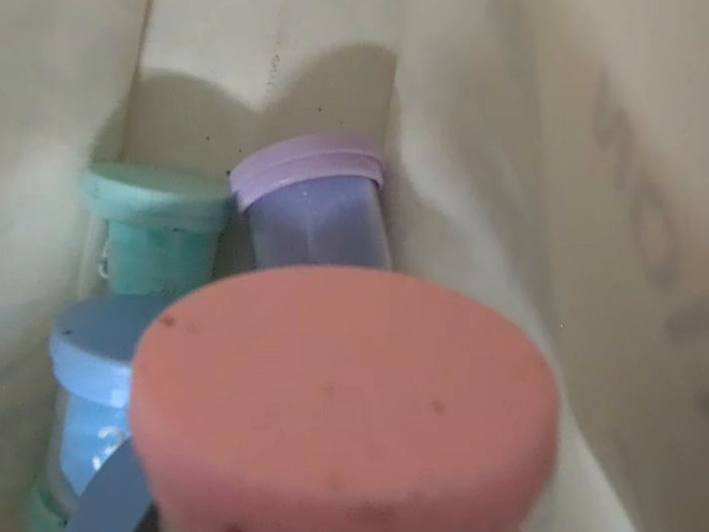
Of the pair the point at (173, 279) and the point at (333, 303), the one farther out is the point at (173, 279).
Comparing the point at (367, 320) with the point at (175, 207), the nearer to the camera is the point at (367, 320).
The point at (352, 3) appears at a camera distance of 18.7 cm.
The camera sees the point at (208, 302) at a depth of 8.8 cm.
